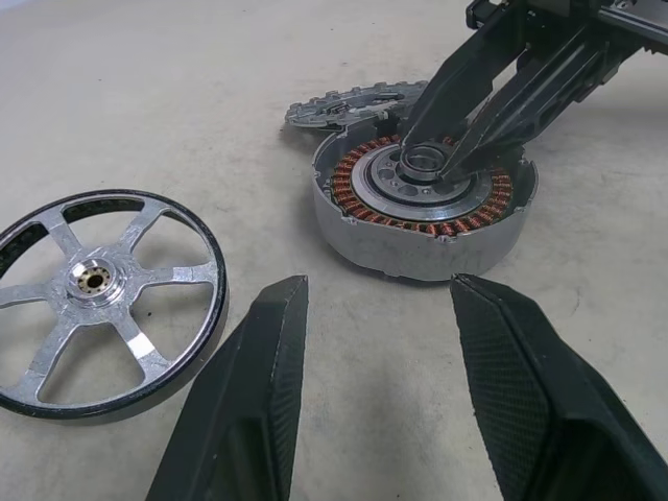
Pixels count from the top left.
Tell me which of the spoked rotor near (100, 299) and the spot at pixel (206, 239) is more distant from the lens.
A) the spoked rotor near (100, 299) B) the spot at pixel (206, 239)
B)
Tell me which of the spot at pixel (333, 204) and the spot at pixel (509, 352) is more distant from the lens.
A) the spot at pixel (333, 204) B) the spot at pixel (509, 352)
A)
Tell me which of the spot at pixel (431, 299) and the spot at pixel (231, 387) is more distant from the lens.
A) the spot at pixel (431, 299) B) the spot at pixel (231, 387)
A)
The spot at pixel (495, 102) closer than 10 centimetres to the lens?
A) No B) Yes
A)
So how far away from us is the spot at pixel (507, 215) in this picture?
A) 24 centimetres B) 10 centimetres C) 15 centimetres
C)
Judging from the image, how far is the spot at pixel (509, 352) from the spoked rotor near (100, 299)?
A) 25 centimetres B) 12 centimetres
B)
